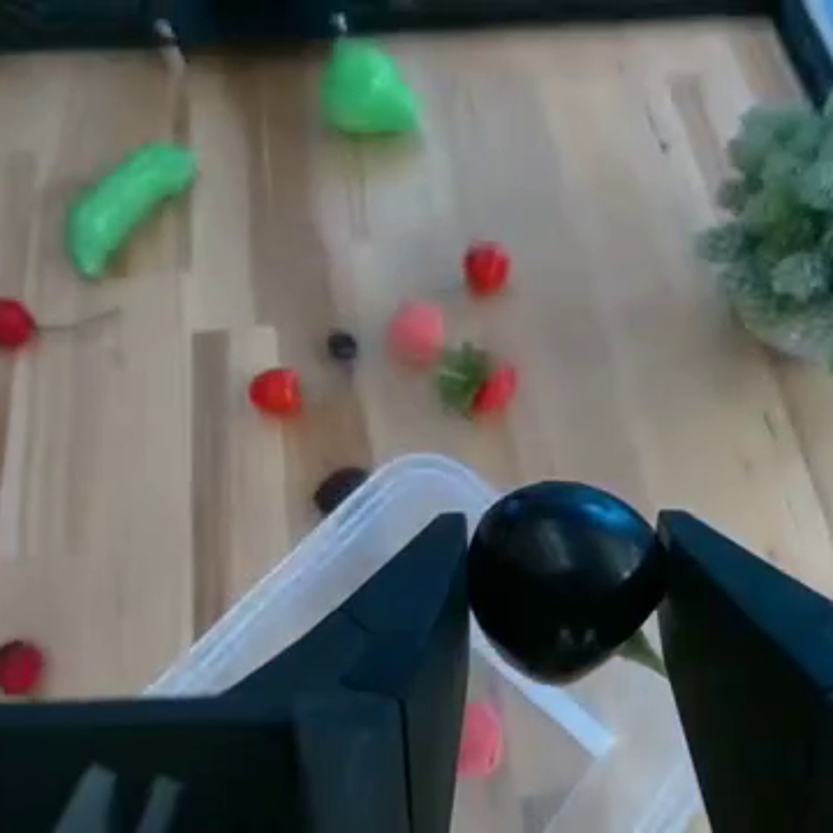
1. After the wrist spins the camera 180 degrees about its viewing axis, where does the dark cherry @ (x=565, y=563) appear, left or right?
left
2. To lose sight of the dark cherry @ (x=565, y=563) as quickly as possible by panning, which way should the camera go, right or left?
left
